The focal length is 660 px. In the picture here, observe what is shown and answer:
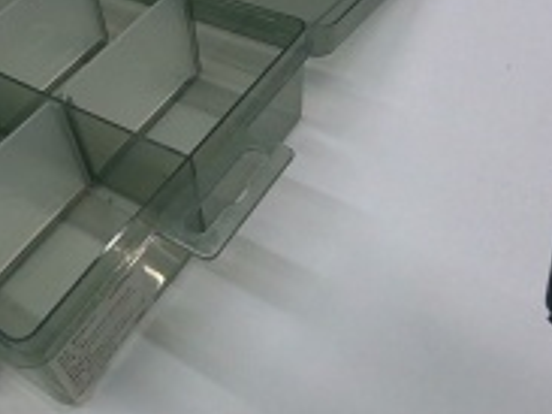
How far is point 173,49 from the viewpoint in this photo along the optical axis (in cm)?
23.2

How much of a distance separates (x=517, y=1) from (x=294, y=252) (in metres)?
0.15

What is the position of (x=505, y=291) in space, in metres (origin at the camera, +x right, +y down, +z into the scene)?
(0.063, 0.023, 0.195)

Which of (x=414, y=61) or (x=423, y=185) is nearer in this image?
(x=423, y=185)

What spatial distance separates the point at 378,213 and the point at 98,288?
0.10 meters

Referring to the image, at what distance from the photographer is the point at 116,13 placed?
0.26 meters

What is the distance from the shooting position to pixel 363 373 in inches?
7.17

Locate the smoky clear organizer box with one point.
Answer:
[13, 98]

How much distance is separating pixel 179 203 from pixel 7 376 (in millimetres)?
71

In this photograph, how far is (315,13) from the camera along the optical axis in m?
0.27

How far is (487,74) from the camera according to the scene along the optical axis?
24.9 centimetres

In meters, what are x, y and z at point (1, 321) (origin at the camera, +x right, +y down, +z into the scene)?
(-0.083, 0.035, 0.191)

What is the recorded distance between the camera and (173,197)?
17.1cm

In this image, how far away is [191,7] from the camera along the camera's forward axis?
22.7 centimetres

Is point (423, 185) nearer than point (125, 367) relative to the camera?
No

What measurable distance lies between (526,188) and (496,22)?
3.30 inches

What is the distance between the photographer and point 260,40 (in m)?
0.22

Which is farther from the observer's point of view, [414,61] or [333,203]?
[414,61]
